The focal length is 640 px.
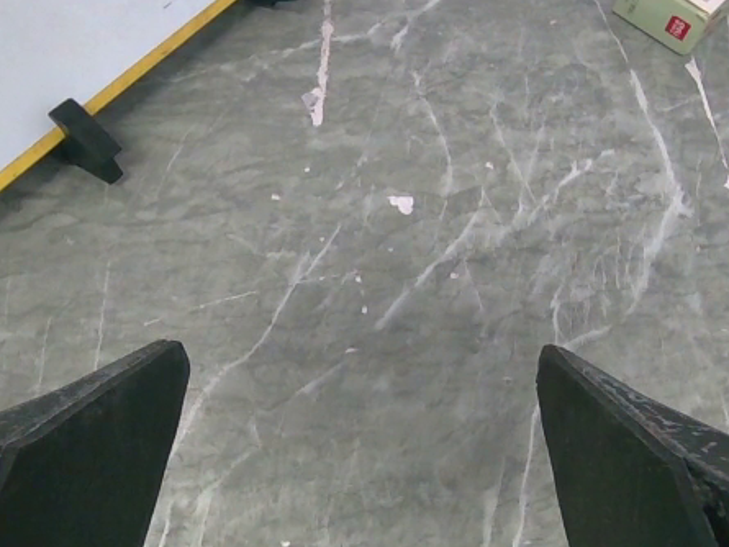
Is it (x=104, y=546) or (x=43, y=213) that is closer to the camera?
(x=104, y=546)

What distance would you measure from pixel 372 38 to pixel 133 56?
5.30 inches

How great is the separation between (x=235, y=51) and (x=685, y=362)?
28.6 cm

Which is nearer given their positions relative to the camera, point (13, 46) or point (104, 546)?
point (104, 546)

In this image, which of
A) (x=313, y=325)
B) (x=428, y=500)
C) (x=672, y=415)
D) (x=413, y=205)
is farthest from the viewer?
(x=413, y=205)

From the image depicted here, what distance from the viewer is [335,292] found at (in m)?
0.298

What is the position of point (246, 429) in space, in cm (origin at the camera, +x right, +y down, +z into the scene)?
(-4.9, 6.5, 26.6)

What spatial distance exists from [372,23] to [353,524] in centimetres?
27.9

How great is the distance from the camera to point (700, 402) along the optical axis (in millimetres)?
282

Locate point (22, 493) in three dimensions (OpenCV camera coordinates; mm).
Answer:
(-46, 30, 86)

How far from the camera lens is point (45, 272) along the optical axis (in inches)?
11.60

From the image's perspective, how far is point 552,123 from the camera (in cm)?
35.2

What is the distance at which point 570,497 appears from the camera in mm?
120

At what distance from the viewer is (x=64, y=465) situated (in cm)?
9.7

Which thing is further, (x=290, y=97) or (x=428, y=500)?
(x=290, y=97)

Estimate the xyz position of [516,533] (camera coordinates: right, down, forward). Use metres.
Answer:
(0.061, 0.104, 0.252)

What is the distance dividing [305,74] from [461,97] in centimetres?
8.7

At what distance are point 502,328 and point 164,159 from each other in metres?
0.187

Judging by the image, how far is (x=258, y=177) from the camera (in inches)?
12.80

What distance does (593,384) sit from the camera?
11.2 cm

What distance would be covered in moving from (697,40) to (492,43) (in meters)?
0.121

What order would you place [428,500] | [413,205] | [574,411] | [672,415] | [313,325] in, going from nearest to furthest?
[672,415] < [574,411] < [428,500] < [313,325] < [413,205]

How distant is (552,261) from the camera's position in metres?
0.312
